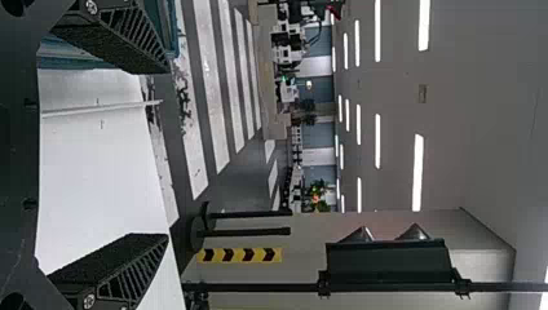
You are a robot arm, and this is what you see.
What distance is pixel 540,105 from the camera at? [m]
1.93

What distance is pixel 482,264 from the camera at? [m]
2.28

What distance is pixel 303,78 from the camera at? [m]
12.56

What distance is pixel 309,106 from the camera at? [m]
12.68

